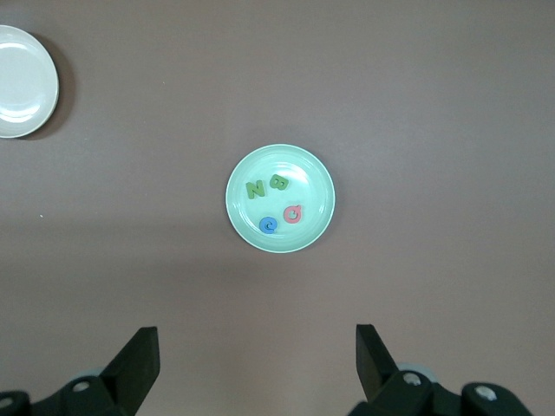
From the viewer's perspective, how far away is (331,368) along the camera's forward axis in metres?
0.662

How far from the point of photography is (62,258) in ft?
2.161

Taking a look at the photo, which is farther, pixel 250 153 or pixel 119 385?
pixel 250 153

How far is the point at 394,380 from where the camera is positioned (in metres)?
0.105

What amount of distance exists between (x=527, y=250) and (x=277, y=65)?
0.586 m

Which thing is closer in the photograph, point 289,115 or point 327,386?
point 289,115

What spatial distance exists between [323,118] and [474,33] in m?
0.309

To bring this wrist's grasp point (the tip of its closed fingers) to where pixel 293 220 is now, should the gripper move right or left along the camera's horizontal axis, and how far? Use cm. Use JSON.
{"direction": "right", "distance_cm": 3.7}

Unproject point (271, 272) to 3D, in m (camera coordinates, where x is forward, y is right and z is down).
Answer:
(0.649, -0.015, 0.122)

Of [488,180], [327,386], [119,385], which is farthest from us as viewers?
[327,386]

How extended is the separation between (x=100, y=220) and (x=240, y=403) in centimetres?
46.0

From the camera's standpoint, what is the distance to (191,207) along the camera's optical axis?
0.642 metres

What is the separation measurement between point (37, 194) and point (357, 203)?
2.031ft

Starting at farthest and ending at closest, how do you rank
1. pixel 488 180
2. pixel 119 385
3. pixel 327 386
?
pixel 327 386 > pixel 488 180 > pixel 119 385

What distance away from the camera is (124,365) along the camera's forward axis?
11.6 centimetres

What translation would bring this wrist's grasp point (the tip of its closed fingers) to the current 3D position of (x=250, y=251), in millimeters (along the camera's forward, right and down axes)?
(483, -45, 22)

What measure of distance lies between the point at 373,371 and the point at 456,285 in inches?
24.03

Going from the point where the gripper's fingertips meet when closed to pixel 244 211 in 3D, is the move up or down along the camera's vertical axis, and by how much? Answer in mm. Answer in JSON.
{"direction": "up", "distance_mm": 57}

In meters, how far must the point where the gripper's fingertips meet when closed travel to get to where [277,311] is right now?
0.511

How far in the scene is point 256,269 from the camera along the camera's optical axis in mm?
649

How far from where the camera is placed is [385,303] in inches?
25.49

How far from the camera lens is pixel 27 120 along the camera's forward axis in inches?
24.46

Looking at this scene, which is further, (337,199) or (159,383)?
(159,383)

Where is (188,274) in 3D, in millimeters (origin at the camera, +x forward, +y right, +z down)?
(654, -177, 127)

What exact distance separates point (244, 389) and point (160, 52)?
673 mm

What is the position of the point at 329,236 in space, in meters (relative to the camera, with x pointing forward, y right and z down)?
(0.639, 0.096, 0.051)

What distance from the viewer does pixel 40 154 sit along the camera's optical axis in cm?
64.1
